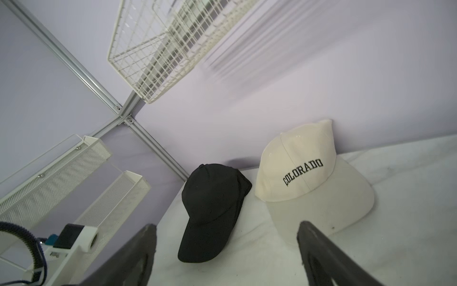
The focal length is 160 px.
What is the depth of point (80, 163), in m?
0.465
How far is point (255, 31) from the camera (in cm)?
29.4
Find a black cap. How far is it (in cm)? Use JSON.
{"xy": [216, 188], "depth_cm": 38.7}
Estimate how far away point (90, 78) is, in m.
0.615
